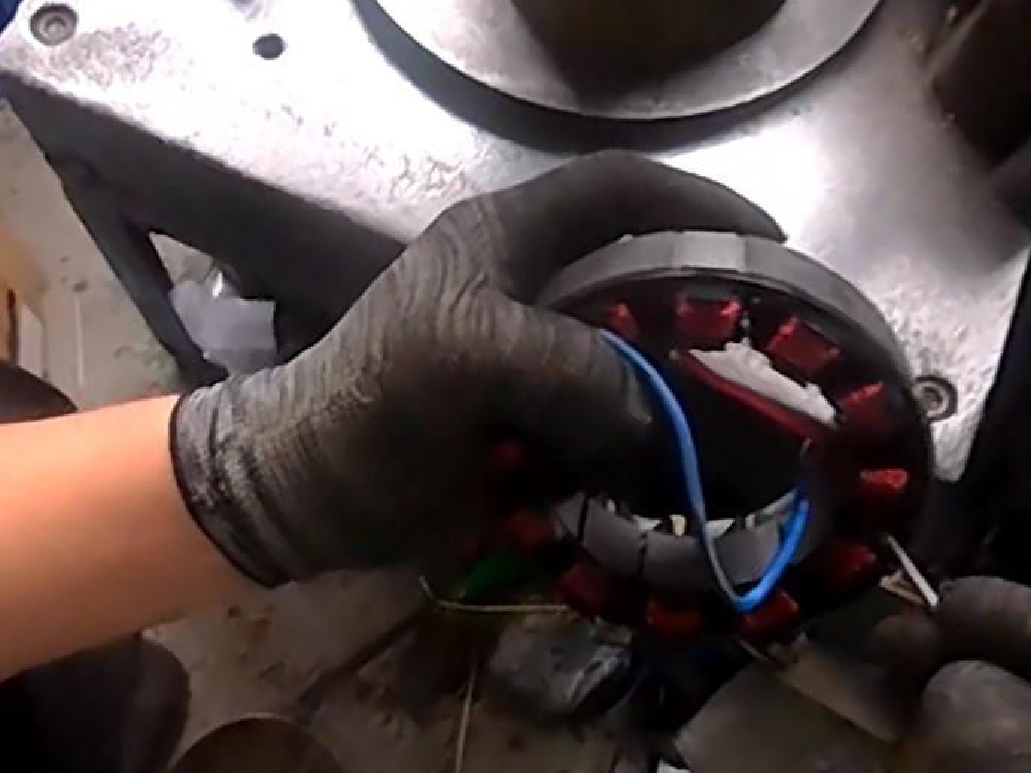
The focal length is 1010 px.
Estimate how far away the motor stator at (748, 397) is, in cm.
27.7
